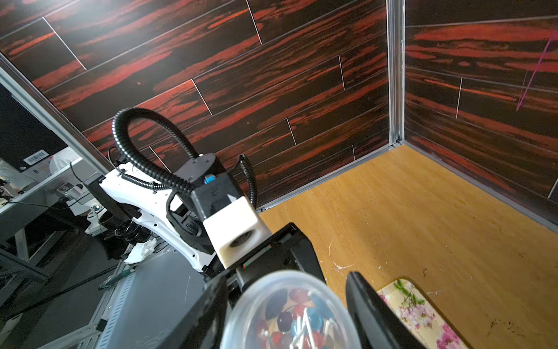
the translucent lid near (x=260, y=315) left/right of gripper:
Left
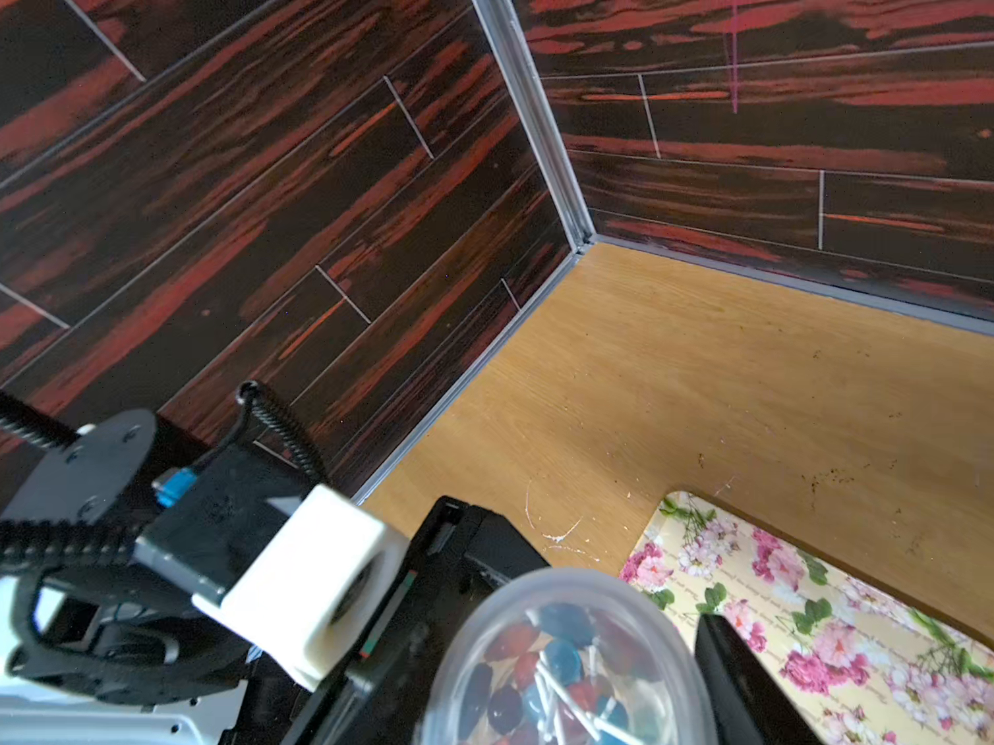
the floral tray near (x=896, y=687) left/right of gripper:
Right
